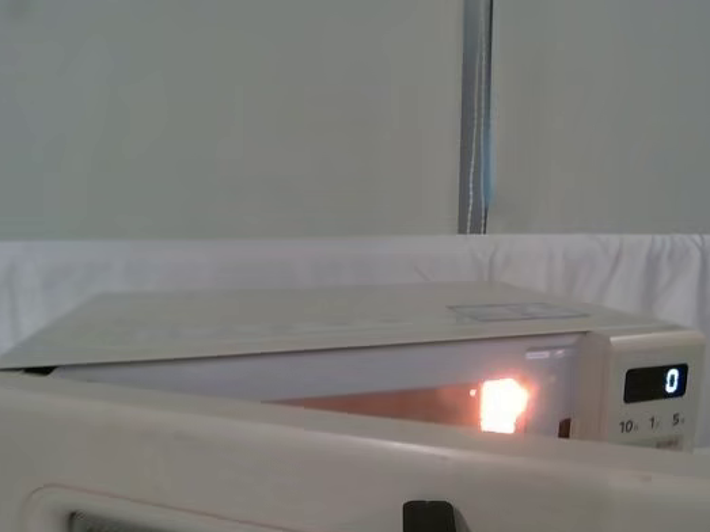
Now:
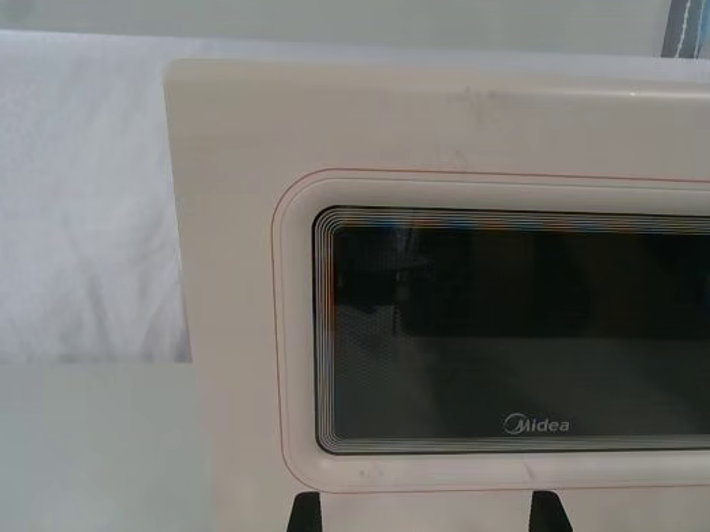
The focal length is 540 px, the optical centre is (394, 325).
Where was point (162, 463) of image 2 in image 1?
out of view
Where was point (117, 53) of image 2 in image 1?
out of view
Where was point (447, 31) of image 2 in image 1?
[271, 203]
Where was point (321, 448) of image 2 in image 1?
out of view
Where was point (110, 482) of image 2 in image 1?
out of view
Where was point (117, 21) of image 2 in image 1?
out of view
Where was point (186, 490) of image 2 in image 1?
out of view
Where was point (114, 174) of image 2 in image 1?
out of view
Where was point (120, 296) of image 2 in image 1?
out of view
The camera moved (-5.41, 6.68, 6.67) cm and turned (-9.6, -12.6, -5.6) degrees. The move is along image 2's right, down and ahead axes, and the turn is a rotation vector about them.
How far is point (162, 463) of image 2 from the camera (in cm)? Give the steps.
In image 1: out of view, so can't triangulate
Estimated depth ≈ 38.2 cm
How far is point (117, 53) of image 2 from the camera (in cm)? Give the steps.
In image 1: out of view, so can't triangulate
Estimated depth ≈ 49.8 cm
